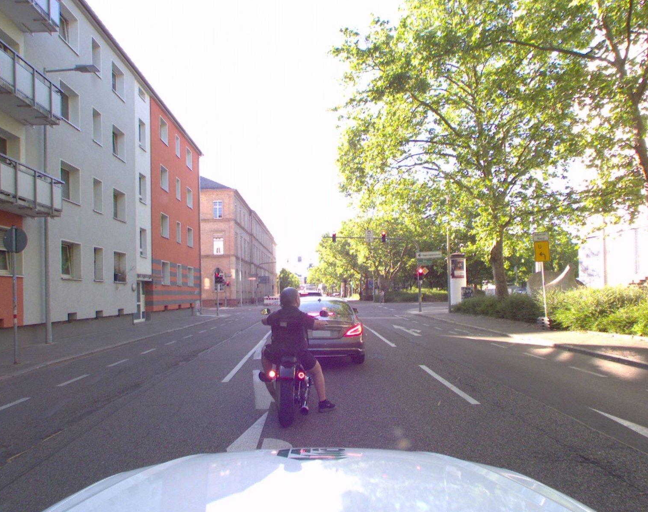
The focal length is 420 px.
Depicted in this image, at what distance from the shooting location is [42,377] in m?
7.96

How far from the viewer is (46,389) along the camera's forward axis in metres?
6.81

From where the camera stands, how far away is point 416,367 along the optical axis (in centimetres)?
830

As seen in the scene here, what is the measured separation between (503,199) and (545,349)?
41.0 feet

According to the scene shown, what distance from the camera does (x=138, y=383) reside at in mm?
7244

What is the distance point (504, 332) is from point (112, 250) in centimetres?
1596

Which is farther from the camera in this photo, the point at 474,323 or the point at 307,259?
the point at 307,259

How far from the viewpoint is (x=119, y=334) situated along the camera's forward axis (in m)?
15.4

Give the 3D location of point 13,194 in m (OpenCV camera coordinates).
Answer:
(-7.84, -1.51, 10.26)

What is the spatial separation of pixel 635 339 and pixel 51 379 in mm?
14051

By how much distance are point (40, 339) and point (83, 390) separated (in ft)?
25.8

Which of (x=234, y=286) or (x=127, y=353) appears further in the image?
(x=234, y=286)

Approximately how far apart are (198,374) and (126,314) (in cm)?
1290

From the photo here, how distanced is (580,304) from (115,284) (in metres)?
17.8

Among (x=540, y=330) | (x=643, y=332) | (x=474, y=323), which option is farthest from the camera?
(x=474, y=323)

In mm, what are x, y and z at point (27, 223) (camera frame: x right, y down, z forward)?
(-8973, -964, 12258)

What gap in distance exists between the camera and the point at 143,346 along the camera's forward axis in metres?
12.8

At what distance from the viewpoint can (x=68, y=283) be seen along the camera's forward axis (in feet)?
46.2

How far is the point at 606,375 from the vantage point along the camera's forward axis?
760 cm

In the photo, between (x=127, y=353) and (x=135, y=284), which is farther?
(x=135, y=284)

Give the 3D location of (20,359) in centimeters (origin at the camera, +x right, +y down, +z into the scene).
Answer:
(-743, 248, 964)

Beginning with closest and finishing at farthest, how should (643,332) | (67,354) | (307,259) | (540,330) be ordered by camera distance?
(67,354) → (643,332) → (540,330) → (307,259)

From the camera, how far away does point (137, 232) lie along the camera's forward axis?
801 inches
